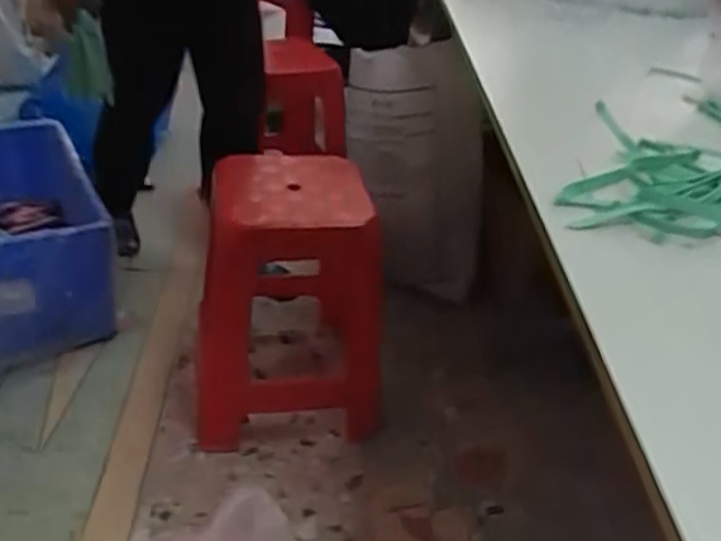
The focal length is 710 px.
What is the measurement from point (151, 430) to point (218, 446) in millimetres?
137

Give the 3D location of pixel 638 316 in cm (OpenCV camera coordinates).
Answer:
(25.5, 4.2, 65.6)

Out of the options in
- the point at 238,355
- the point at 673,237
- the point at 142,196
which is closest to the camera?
the point at 673,237

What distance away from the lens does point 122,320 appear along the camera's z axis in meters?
1.525

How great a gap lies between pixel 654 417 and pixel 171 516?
83.2 cm

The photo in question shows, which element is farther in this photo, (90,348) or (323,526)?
(90,348)

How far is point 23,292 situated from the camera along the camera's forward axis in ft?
4.440

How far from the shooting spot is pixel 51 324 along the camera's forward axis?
1.424 m

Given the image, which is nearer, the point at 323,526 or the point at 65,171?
the point at 323,526

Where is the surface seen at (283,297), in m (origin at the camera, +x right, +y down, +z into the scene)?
(-0.183, 0.065, 1.708)

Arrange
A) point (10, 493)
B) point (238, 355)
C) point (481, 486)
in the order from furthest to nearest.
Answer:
point (238, 355) → point (481, 486) → point (10, 493)

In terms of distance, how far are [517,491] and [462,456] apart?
0.408 ft

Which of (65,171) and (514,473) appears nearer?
(514,473)

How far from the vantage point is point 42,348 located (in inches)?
57.03

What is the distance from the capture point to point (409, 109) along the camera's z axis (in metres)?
1.722

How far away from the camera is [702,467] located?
69.7cm

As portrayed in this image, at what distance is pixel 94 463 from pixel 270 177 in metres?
0.618

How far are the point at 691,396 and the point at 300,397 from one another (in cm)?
80.8

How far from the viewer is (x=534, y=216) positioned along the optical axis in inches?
26.62

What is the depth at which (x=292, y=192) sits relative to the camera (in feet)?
4.256

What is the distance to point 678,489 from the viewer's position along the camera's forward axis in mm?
699

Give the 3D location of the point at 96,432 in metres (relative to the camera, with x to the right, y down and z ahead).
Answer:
(-0.486, 0.300, 1.316)

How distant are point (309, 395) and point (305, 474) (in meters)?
0.145
